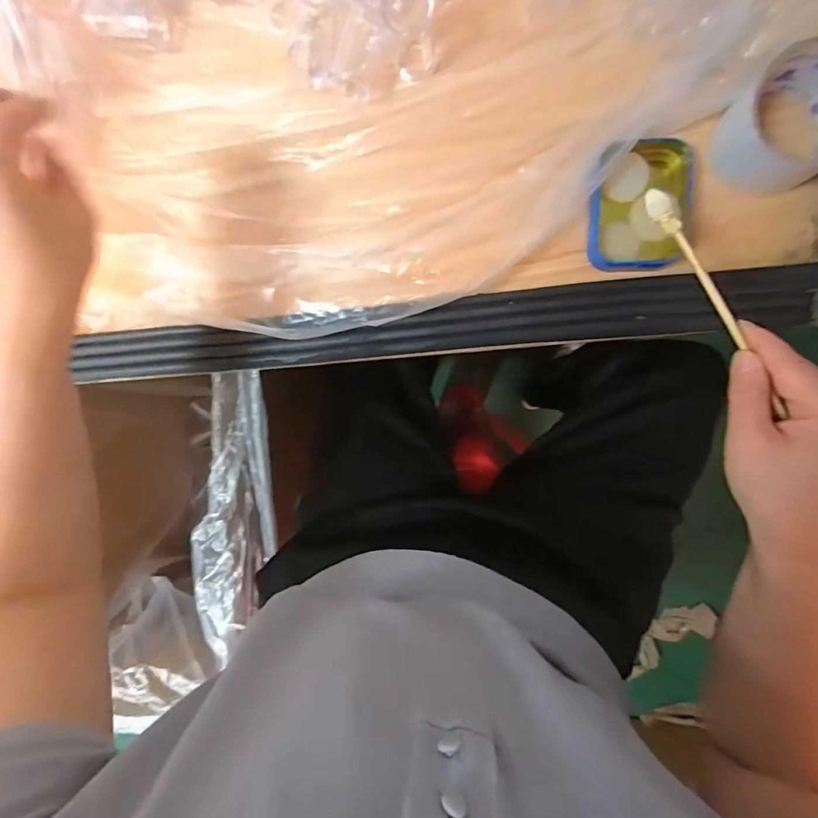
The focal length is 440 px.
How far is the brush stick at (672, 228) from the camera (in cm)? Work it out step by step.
Edges: (647, 190), (787, 411)
Physical span: about 17.0 cm
Apparent span = sqrt((787 - 647)^2 + (411 - 190)^2) = 262 px
Depth = focal length * physical span / apparent span = 440 * 17.0 / 262 = 28.5 cm
